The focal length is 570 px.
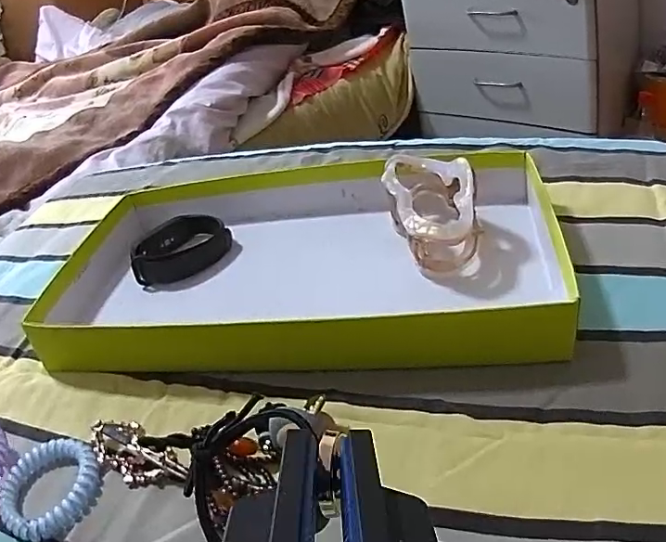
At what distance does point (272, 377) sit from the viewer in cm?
26.0

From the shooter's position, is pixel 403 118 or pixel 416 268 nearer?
pixel 416 268

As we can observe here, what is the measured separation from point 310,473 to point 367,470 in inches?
0.42

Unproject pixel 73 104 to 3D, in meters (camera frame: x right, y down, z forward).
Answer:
(-0.585, -0.386, 1.169)

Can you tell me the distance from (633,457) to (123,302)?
28.6 cm

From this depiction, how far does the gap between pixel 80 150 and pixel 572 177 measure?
2.367 feet

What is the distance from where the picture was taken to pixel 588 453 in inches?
7.59

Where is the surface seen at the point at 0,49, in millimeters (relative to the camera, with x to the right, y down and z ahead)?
(-1624, -1118, 2324)

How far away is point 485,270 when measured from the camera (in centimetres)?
29.5

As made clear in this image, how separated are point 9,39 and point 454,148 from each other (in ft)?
8.874

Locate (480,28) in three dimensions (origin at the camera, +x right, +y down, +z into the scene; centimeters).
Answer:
(27.2, -45.2, 97.0)

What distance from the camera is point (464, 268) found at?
0.952 feet

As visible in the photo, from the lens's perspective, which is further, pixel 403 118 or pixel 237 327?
pixel 403 118

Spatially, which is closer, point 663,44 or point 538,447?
point 538,447

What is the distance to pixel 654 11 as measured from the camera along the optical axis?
3.562 ft

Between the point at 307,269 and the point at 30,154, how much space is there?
2.232 ft

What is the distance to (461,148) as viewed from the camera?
0.430 m

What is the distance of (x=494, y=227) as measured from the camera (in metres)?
0.329

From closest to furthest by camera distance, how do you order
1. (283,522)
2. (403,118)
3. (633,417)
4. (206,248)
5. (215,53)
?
(283,522)
(633,417)
(206,248)
(215,53)
(403,118)

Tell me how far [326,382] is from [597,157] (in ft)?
0.898

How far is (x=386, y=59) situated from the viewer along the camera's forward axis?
1111mm

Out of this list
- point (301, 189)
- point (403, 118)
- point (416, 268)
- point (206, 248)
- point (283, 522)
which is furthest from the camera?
point (403, 118)

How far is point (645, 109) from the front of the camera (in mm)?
1031
